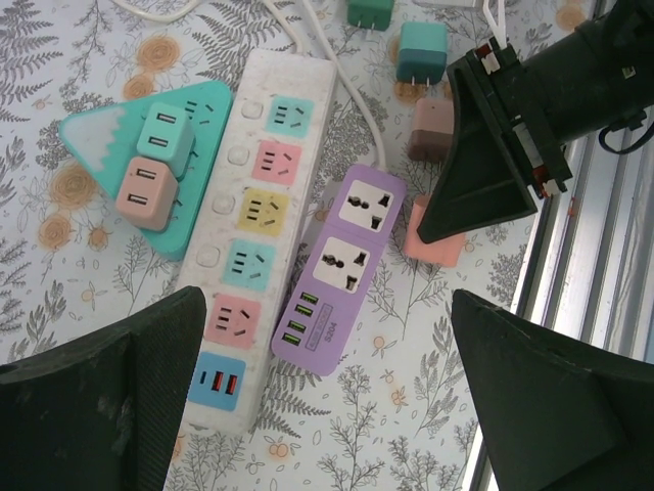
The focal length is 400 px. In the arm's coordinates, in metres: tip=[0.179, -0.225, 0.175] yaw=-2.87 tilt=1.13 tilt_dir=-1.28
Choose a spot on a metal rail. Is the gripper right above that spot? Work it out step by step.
Metal rail: pixel (582, 266)
Where the gripper would land: (334, 323)
Gap right in the image ≈ 0.201 m
Gap up in the image ≈ 0.048 m
Image right, in the arm's axes = (cos(yaw), sin(yaw)) = (cos(-2.87), sin(-2.87)) = (-0.963, -0.268)
Image up, in the arm's axes = (-sin(yaw), cos(yaw)) = (0.268, -0.963)
Move = gap right * image right + gap up * image up = 0.201 * (-0.963, -0.268) + 0.048 * (0.268, -0.963) = (-0.181, -0.100) m
Goal = tip + move = (0.179, -0.225) + (-0.181, -0.100) = (-0.002, -0.325) m
Distance to move = sqrt((-0.181)^2 + (-0.100)^2) = 0.207 m
Lined up (within 0.02 m)? 0.207 >= 0.02, so no
